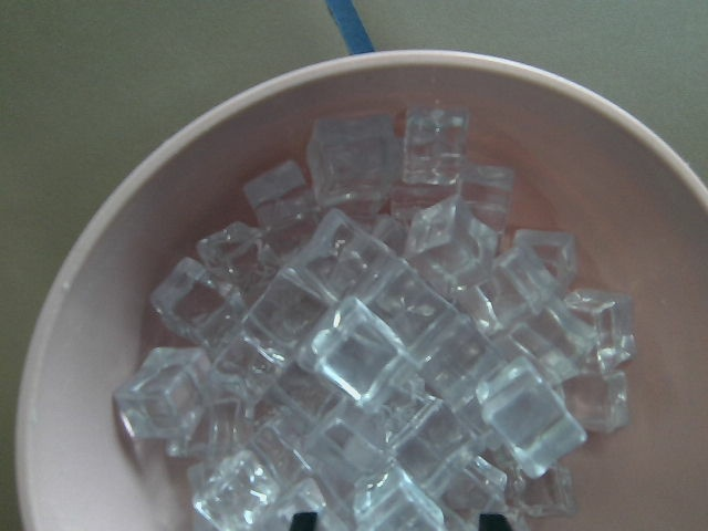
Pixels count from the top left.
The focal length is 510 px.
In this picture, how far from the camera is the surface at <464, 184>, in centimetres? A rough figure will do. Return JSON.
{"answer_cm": 17}
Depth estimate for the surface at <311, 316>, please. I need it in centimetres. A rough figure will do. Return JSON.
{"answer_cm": 16}
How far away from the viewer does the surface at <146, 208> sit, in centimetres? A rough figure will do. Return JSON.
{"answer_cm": 13}
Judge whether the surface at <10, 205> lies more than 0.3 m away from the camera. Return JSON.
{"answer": false}
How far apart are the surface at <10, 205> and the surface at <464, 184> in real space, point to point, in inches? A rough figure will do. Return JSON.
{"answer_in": 7}
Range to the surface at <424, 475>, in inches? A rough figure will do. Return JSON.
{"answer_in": 7}
